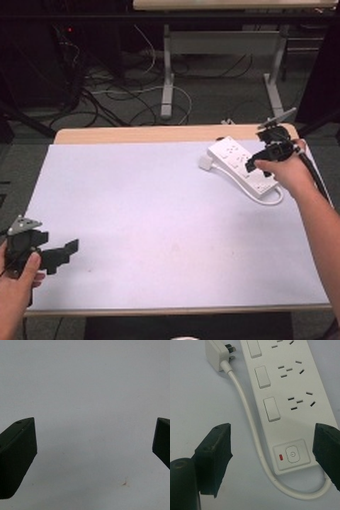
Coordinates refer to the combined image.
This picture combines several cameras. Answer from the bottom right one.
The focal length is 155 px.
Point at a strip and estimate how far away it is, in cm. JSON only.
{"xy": [289, 393], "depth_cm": 18.9}
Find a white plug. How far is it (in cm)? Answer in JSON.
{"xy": [217, 353], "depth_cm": 19.3}
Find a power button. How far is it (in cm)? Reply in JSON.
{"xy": [292, 454], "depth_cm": 17.4}
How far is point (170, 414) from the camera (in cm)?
22.2
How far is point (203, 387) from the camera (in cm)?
22.6
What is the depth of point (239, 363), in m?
0.228
